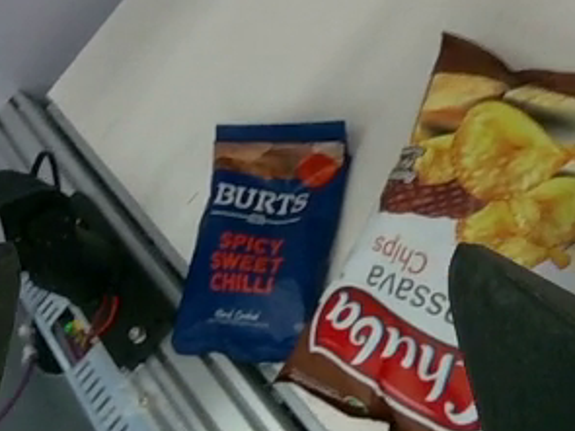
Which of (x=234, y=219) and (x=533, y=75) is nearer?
(x=533, y=75)

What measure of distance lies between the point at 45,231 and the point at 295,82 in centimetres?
24.7

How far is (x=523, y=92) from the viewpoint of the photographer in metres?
0.47

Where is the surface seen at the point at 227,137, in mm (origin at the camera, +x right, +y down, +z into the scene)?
(-52, -67, 653)

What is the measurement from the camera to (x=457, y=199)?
18.33 inches

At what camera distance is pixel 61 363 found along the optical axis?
0.69 metres

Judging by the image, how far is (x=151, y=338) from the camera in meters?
0.64

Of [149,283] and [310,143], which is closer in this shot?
[310,143]

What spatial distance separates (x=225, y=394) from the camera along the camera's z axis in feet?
1.95

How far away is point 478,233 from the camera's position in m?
0.45

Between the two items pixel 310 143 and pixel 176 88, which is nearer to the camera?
pixel 310 143

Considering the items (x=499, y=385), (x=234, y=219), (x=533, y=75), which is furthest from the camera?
(x=234, y=219)

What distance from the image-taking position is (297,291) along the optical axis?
0.56 m

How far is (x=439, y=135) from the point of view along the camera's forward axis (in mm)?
493

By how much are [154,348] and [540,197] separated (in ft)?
1.13

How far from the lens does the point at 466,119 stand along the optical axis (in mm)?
484

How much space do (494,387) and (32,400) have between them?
647 mm

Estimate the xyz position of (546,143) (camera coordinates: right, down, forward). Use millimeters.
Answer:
(150, -42, 451)

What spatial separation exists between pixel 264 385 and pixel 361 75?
0.856ft

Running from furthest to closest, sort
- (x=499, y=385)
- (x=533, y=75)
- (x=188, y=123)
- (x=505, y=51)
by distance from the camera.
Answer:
(x=188, y=123), (x=505, y=51), (x=533, y=75), (x=499, y=385)

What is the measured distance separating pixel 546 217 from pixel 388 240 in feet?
0.31

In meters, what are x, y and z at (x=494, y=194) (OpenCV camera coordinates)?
(0.120, -0.013, 0.455)

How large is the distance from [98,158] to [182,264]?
176mm
